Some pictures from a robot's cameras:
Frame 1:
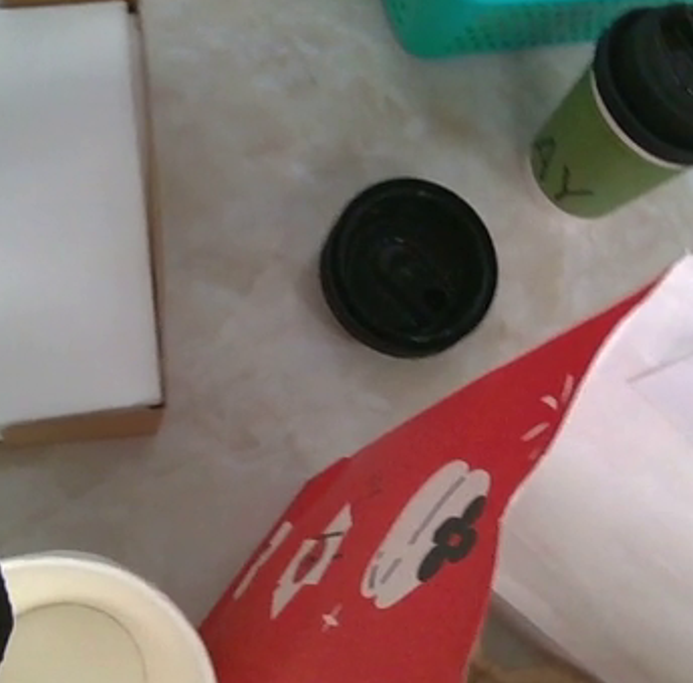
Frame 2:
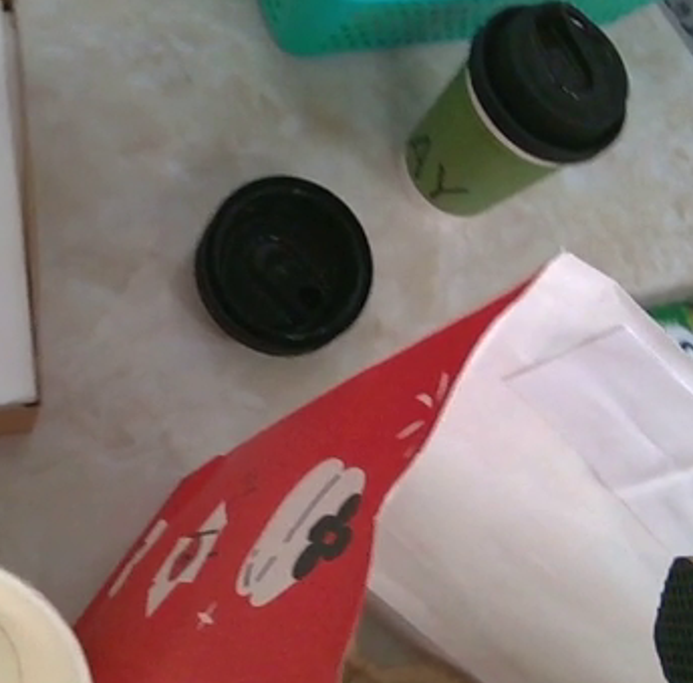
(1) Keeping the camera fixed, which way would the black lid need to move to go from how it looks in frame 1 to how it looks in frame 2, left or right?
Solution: left
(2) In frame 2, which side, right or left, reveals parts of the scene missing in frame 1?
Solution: right
